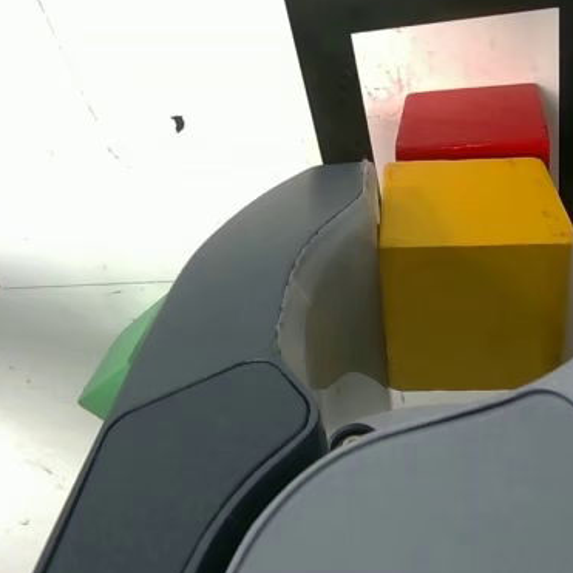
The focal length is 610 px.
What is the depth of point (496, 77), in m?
0.186
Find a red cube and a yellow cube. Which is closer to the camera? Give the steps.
Red cube: pixel (473, 127), depth ≈ 16.6 cm
Yellow cube: pixel (473, 272), depth ≈ 11.7 cm
Depths: 11.7 < 16.6
Closer to the camera: yellow cube
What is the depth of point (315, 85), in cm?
19.5
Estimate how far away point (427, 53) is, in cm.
18.4
